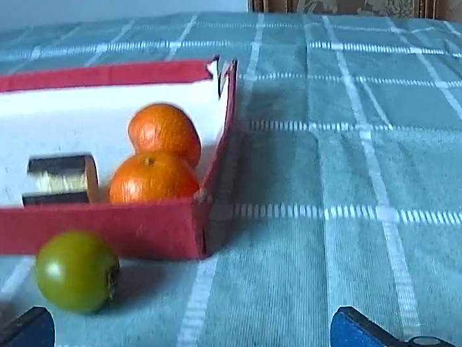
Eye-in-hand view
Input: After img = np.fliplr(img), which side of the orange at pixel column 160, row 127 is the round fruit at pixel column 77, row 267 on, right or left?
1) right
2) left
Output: 1)
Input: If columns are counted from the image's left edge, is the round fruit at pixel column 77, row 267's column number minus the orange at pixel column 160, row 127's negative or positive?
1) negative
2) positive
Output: 1)
